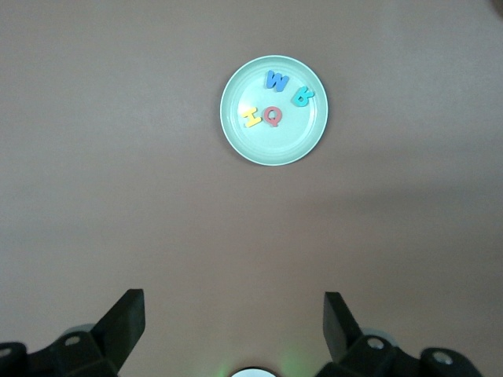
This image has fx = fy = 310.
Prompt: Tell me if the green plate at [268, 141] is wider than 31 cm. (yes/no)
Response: No

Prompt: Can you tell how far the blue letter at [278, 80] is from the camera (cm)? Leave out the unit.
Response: 56.8

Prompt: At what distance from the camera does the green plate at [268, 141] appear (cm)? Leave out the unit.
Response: 59.5

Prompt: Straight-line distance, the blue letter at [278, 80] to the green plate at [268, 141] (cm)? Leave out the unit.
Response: 11.5

